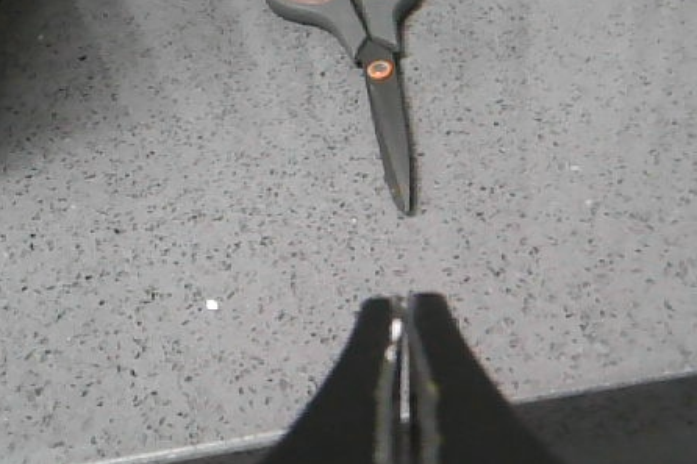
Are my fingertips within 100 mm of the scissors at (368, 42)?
Nope

